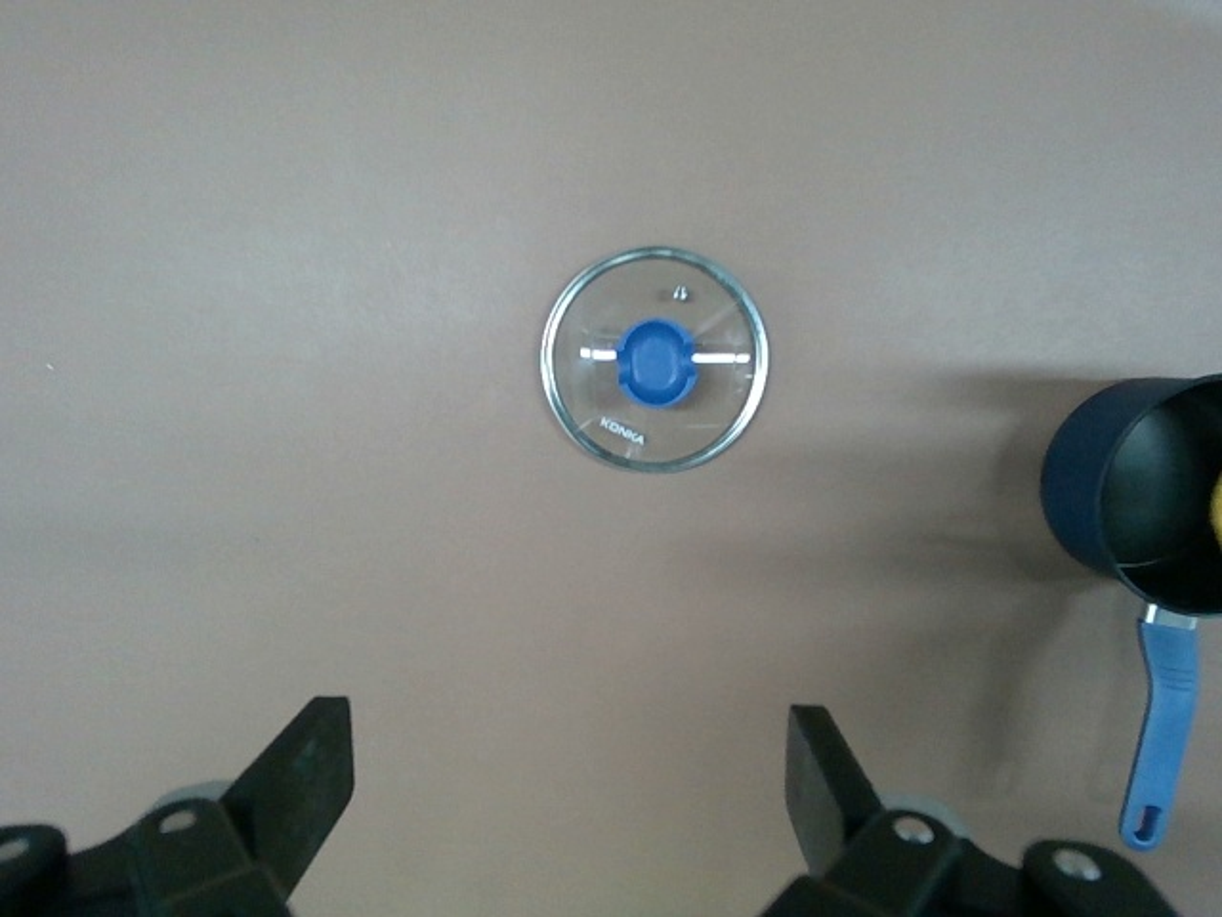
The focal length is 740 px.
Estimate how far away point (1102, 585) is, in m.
0.595
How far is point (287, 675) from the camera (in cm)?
61.2
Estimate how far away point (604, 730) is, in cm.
61.7
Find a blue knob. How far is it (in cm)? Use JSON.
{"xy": [655, 348], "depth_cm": 51.7}
